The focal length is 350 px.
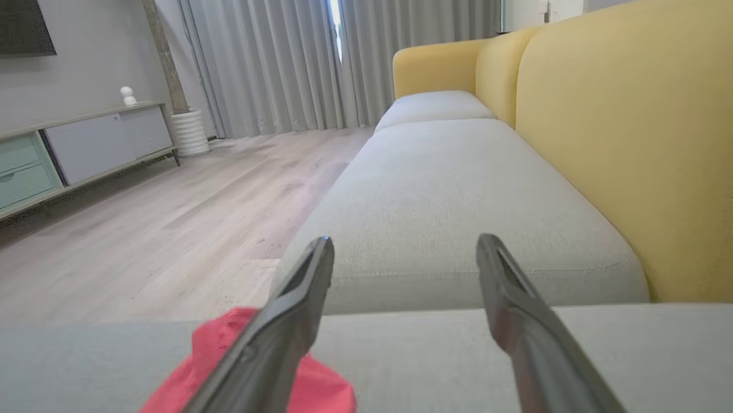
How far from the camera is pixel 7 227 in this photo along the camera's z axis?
2.049 m

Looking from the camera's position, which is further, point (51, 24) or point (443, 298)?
point (51, 24)

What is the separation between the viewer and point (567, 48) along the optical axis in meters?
0.826

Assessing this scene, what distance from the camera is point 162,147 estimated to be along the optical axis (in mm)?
2742

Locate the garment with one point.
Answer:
[313,392]

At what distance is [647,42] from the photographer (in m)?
0.496

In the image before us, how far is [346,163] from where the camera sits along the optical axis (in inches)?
92.97

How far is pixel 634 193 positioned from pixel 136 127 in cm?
284.0

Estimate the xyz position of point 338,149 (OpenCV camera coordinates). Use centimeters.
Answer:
(-20.6, -43.4, 274.9)

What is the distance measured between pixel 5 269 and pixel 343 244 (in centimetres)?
177.1

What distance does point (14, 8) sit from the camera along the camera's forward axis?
2.069 metres

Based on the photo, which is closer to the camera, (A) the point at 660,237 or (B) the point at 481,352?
(B) the point at 481,352

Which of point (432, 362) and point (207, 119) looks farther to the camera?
point (207, 119)

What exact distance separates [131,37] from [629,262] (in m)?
3.602

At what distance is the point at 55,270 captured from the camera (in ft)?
4.784

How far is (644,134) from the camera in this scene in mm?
485

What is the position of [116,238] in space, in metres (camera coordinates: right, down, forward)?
(-1.124, 0.146, 1.678)

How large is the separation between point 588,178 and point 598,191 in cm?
5.5
